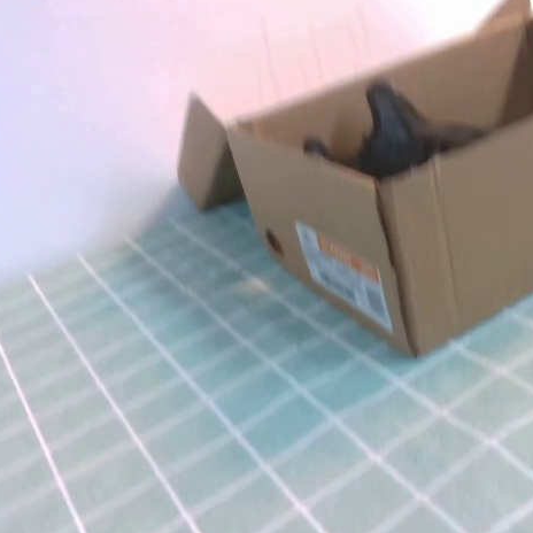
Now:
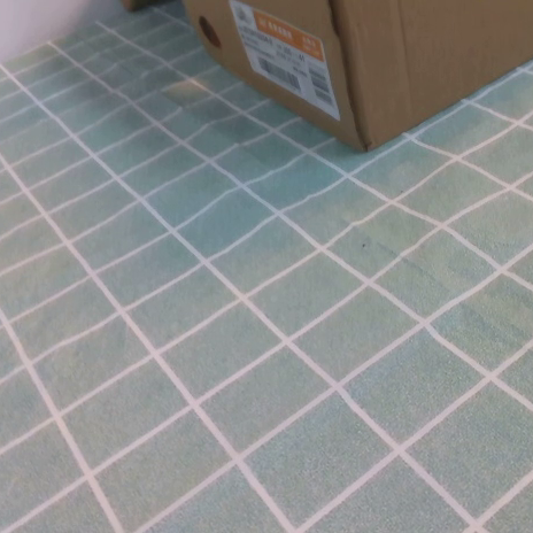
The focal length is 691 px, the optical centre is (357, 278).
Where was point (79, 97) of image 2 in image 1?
[153, 293]
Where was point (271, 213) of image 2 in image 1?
[328, 418]
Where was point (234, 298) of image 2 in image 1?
[293, 508]
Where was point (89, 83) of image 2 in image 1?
[162, 280]
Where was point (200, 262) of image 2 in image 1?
[261, 467]
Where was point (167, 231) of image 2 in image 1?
[231, 434]
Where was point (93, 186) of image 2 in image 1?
[163, 383]
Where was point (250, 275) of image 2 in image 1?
[309, 483]
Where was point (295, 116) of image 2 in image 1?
[349, 318]
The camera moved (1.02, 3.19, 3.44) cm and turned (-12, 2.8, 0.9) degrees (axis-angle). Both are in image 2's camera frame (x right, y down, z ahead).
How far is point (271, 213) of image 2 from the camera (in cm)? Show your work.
Same point in image 1: (328, 418)
Lens distortion: small
Without the rotation = (328, 418) rotated by (12, -2.8, -0.9) degrees = (296, 272)
Parallax in y = 272 - 213 = 59 px
Pixels from centre = 272 - 278 = -6 px
Depth = (focal length * move down - pixels from centre * move ahead) / parallax = (691 * 3.19 - (-6) * 3.44) / 59 = (2204.29 - (-20.64)) / 59 = 2224.93 / 59 = 37.7 cm
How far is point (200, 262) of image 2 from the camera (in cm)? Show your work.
Same point in image 1: (261, 467)
Lens distortion: small
Without the rotation = (261, 467) rotated by (12, -2.8, -0.9) degrees = (232, 320)
Parallax in y = 320 - 262 = 58 px
Pixels from centre = 320 - 278 = 42 px
Depth = (focal length * move down - pixels from centre * move ahead) / parallax = (691 * 3.19 - 42 * 3.44) / 58 = (2204.29 - 144.48) / 58 = 2059.81 / 58 = 35.5 cm
